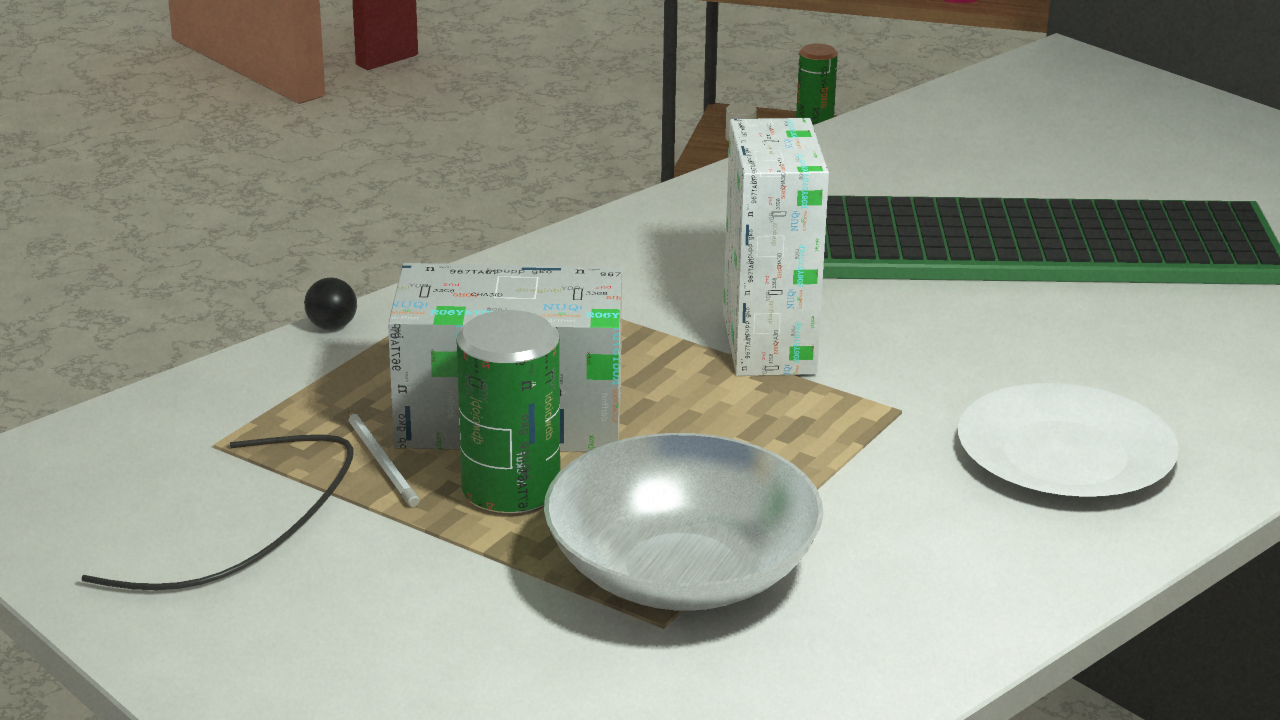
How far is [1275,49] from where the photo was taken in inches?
81.24

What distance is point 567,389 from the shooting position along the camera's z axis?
1509mm

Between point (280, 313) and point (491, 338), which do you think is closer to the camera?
point (491, 338)

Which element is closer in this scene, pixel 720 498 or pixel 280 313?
pixel 720 498

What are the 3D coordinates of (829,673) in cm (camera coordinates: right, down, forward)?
(11.3, 18.7, 132.4)

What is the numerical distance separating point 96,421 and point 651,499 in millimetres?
409

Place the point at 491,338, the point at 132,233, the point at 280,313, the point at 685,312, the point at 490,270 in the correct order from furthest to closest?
the point at 132,233
the point at 280,313
the point at 685,312
the point at 490,270
the point at 491,338

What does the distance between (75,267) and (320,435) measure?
1.981 meters

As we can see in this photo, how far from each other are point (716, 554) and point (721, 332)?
308 mm

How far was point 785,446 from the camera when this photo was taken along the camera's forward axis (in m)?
1.543

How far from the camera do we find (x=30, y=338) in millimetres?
3208

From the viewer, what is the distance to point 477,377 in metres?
1.415

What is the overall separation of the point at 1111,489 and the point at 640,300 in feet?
1.398

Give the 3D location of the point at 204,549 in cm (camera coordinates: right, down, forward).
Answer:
(-28.0, 12.2, 143.0)

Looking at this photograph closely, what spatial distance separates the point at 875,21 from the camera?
4.363 m

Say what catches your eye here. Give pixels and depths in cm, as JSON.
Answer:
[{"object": "box", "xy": [487, 289], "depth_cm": 152.9}, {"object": "keyboard", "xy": [1049, 240], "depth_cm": 179.7}]

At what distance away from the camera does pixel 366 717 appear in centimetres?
128.3

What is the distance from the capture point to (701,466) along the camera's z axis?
4.795ft
